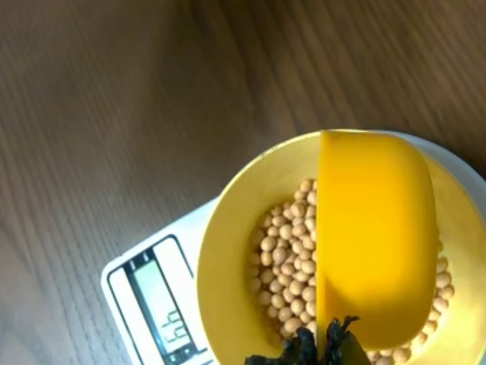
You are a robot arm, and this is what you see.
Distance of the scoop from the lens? 0.117 metres, roughly.
